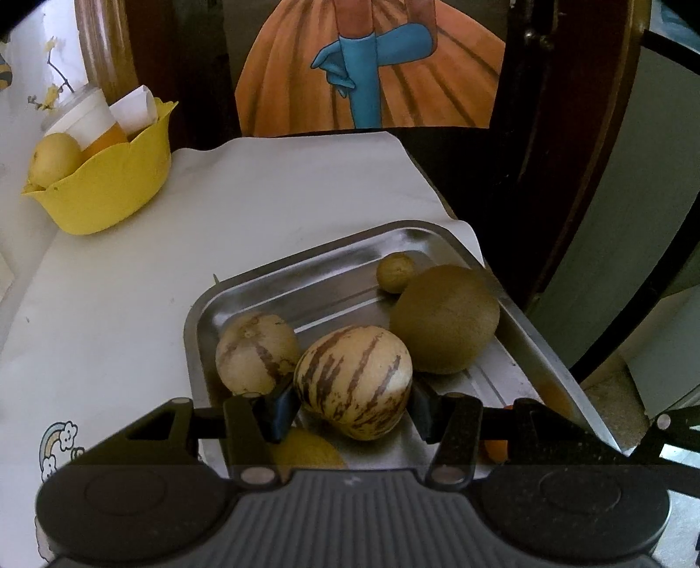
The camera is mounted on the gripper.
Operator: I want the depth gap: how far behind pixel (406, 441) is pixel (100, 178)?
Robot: 5.9 centimetres farther.
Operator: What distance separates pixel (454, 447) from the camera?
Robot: Close to 7.1 centimetres.
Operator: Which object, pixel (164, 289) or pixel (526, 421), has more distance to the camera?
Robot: Pixel (164, 289).
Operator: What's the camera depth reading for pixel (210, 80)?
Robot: It's 48.0 centimetres away.
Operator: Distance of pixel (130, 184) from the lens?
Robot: Somewhere near 26.0 centimetres.
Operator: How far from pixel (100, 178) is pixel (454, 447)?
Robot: I get 33.9 centimetres.
